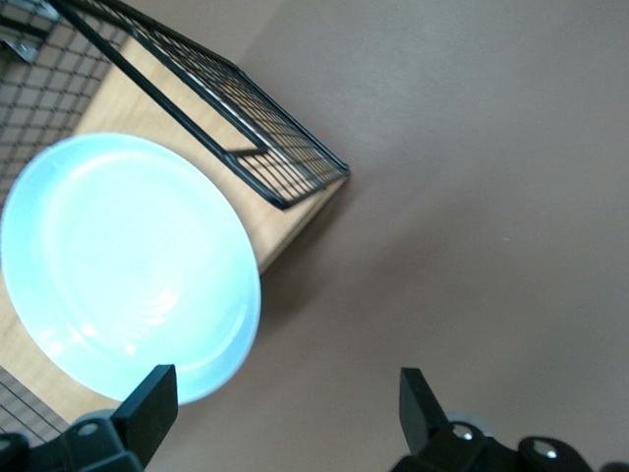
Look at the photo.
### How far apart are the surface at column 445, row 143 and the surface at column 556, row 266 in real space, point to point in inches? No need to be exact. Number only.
6

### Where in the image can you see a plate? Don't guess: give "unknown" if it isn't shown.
column 119, row 266

